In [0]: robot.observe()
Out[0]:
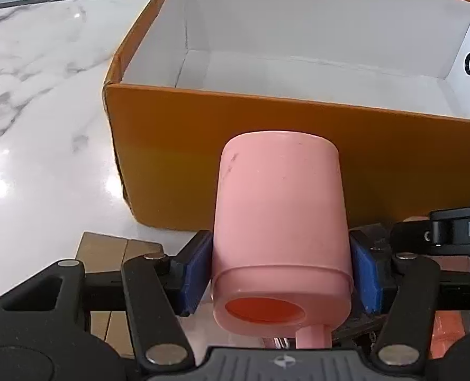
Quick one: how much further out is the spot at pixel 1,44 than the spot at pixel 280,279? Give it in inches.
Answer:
~10.9 inches
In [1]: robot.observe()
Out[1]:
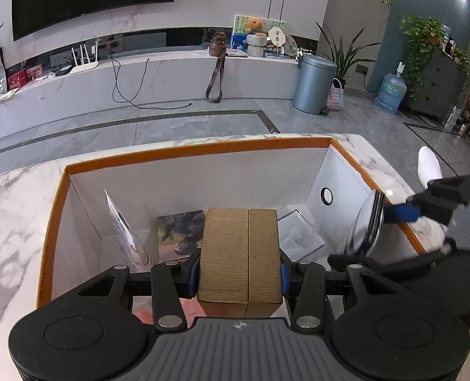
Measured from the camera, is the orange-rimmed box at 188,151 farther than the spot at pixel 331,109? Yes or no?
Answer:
No
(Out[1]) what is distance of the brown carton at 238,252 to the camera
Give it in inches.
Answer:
~4.7 inches
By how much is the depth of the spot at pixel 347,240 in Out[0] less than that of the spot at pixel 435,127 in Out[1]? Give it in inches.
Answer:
78.8 inches
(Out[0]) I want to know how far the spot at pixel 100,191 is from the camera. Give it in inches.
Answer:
~11.0 inches
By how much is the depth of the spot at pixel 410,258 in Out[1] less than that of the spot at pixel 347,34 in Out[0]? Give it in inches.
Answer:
9.7 inches
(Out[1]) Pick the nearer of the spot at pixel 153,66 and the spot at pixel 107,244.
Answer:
The spot at pixel 107,244
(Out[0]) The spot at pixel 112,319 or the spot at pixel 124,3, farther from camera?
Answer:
The spot at pixel 124,3
